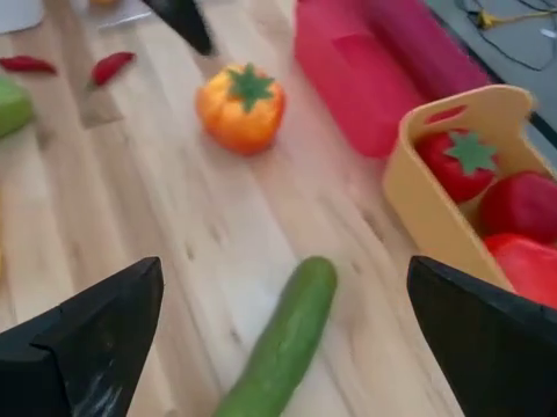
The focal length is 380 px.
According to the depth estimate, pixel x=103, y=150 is 340 millimetres from the camera.
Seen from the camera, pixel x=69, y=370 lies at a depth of 59 millimetres.
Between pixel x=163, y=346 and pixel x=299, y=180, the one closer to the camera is pixel x=163, y=346.
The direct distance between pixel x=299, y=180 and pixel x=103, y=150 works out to 187 millimetres.
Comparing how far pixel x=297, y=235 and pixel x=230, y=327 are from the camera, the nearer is pixel x=230, y=327.
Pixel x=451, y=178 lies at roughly 320 millimetres from the camera.
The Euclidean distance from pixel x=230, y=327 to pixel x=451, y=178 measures 217 millimetres.
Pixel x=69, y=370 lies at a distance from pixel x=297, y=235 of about 277 millimetres.
